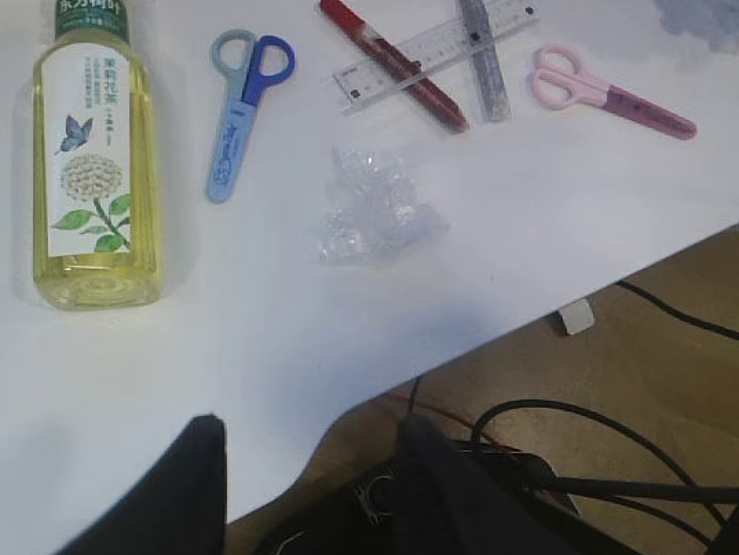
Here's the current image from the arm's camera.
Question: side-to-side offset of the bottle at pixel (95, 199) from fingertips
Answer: left: 4.0 in

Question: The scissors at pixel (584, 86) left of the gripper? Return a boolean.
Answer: false

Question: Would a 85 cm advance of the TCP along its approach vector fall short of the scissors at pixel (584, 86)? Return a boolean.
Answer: false

